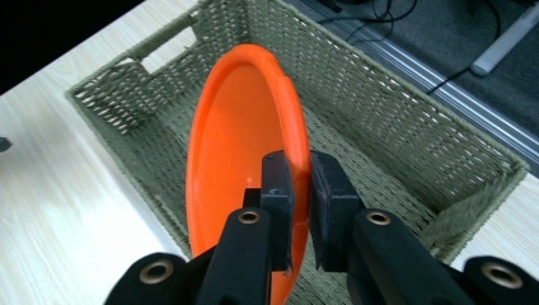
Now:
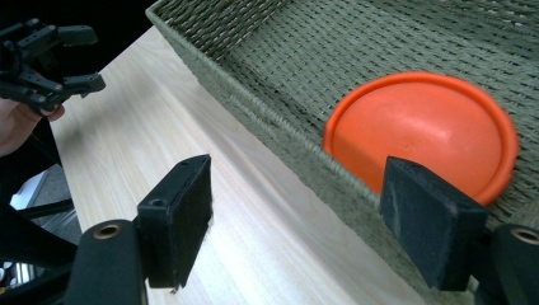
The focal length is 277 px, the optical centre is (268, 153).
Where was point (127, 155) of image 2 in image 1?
[38, 215]
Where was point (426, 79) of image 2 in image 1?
hidden
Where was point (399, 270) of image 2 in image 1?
out of view
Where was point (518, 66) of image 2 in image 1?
[379, 177]
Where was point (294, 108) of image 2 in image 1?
hidden
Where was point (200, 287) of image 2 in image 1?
out of view
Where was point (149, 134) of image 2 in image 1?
[64, 192]
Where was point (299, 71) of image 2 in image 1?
hidden
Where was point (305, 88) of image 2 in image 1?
hidden
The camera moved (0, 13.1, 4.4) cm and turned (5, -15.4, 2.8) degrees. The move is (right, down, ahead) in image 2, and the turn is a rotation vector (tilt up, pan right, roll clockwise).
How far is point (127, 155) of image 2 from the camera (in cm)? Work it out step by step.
Match in image 1: (38, 215)
Lens distortion: small
Without the rotation = (38, 215) rotated by (-5, 15.4, -2.8) degrees = (143, 237)
Parallax in y = 237 - 155 = 82 px
Pixels from centre = 237 - 153 = 84 px
Depth = (focal length * move down - pixels from centre * move ahead) / parallax = (277 * 13.1 - 84 * 4.4) / 82 = (3628.7 - 369.6) / 82 = 3259.1 / 82 = 39.7 cm
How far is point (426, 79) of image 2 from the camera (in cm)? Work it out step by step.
Match in image 1: hidden, so can't triangulate
Estimated depth: about 26.2 cm
